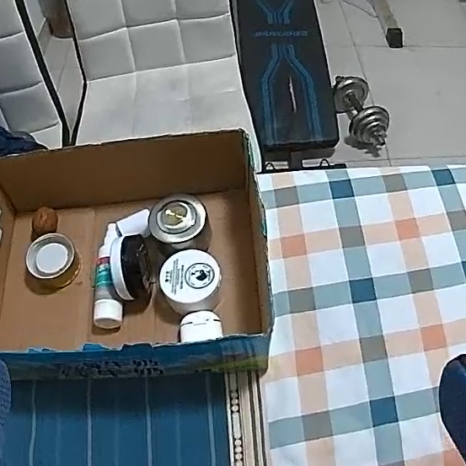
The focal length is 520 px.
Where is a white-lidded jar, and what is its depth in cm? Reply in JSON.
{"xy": [190, 278], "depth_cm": 55.3}
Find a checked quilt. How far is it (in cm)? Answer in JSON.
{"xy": [379, 326], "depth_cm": 54.8}
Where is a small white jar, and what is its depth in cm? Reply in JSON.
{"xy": [199, 326], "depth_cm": 53.8}
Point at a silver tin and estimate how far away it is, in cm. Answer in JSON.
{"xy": [179, 218], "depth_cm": 58.1}
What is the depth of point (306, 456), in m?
0.48
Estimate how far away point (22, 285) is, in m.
0.61
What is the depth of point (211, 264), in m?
0.56
